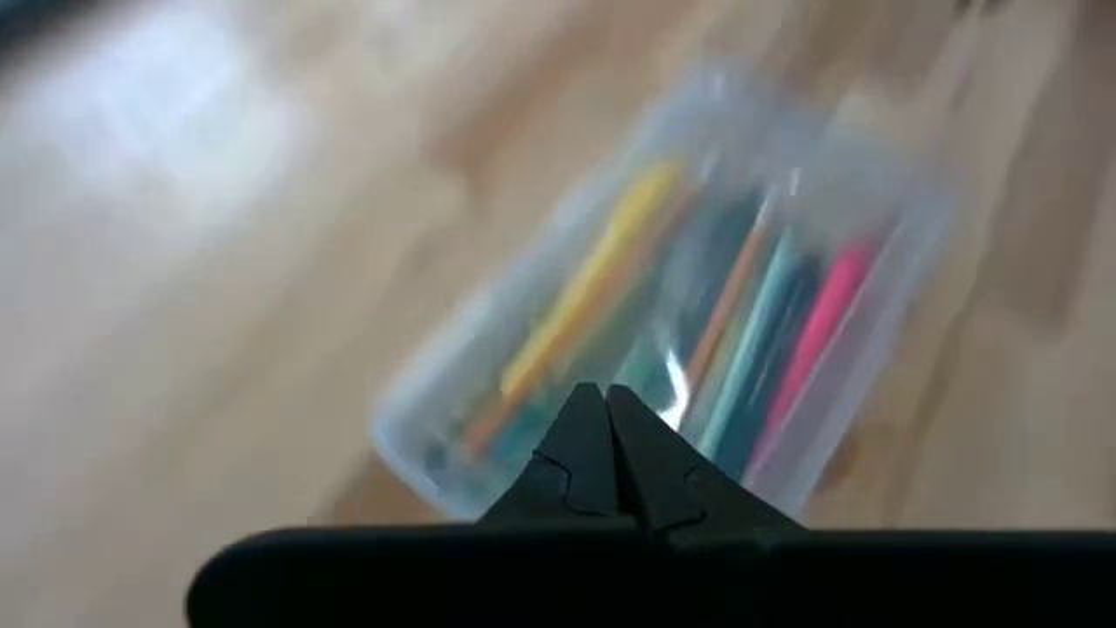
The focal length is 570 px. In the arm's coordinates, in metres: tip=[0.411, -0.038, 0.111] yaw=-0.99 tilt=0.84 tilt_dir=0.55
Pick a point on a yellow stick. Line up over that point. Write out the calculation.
Yellow stick: at (572, 304)
Where the gripper would land: (580, 516)
Offset right in the image ≈ -0.003 m
Offset up in the image ≈ 0.085 m
Image right, in the arm's axes = (cos(yaw), sin(yaw)) = (cos(-0.99), sin(-0.99)) = (0.549, -0.836)
Image up, in the arm's axes = (-sin(yaw), cos(yaw)) = (0.836, 0.549)
Move = offset right × image right + offset up × image up = -0.003 × (0.549, -0.836) + 0.085 × (0.836, 0.549) = (0.069, 0.049) m
Goal = tip + move = (0.411, -0.038) + (0.069, 0.049) = (0.480, 0.011) m
Length of the move = √(0.069² + 0.049²) = 0.085 m
Lined up already (within 0.02 m)? 0.085 ≥ 0.02, so no
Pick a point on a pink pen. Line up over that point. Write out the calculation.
Pink pen: at (820, 332)
Where the gripper would land: (580, 516)
Offset right in the image ≈ 0.104 m
Offset up in the image ≈ 0.074 m
Image right, in the arm's axes = (cos(yaw), sin(yaw)) = (cos(-0.99), sin(-0.99)) = (0.549, -0.836)
Image up, in the arm's axes = (-sin(yaw), cos(yaw)) = (0.836, 0.549)
Move = offset right × image right + offset up × image up = 0.104 × (0.549, -0.836) + 0.074 × (0.836, 0.549) = (0.119, -0.046) m
Goal = tip + move = (0.411, -0.038) + (0.119, -0.046) = (0.530, -0.084) m
Length of the move = √(0.119² + (-0.046)²) = 0.128 m
Lined up already (within 0.02 m)? 0.128 ≥ 0.02, so no
